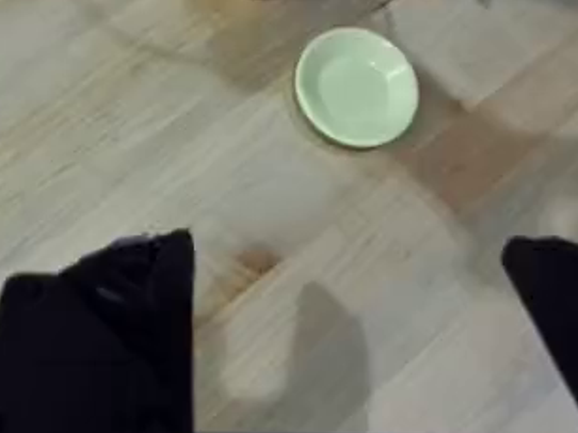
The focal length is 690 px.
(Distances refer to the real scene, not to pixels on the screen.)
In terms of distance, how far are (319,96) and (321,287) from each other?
0.386 feet

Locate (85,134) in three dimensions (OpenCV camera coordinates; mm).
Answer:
(-118, -48, 388)

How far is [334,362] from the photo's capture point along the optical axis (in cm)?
39.9

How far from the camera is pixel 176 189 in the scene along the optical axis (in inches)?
15.59

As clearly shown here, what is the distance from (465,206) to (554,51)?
0.135 metres

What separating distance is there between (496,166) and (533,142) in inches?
1.33

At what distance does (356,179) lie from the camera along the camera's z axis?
430 mm

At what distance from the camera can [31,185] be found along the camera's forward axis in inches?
14.62

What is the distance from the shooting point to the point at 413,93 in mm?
443

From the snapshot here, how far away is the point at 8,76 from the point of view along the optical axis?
38.2cm

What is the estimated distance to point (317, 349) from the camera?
0.398 meters

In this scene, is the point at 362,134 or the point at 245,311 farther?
the point at 362,134

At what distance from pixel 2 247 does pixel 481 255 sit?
28.5 centimetres

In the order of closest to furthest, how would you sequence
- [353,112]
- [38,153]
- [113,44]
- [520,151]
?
[38,153]
[113,44]
[353,112]
[520,151]

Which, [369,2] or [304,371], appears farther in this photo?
[369,2]

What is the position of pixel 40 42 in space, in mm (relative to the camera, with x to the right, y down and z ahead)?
(-148, -104, 392)

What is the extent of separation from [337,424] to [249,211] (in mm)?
130

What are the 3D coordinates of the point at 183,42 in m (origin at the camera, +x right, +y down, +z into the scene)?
(-0.065, -0.108, 0.419)

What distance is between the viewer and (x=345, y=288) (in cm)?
41.2

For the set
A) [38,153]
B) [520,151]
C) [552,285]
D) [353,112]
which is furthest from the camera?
[520,151]

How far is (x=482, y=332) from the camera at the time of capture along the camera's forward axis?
43.1cm

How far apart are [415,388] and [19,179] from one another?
0.839ft
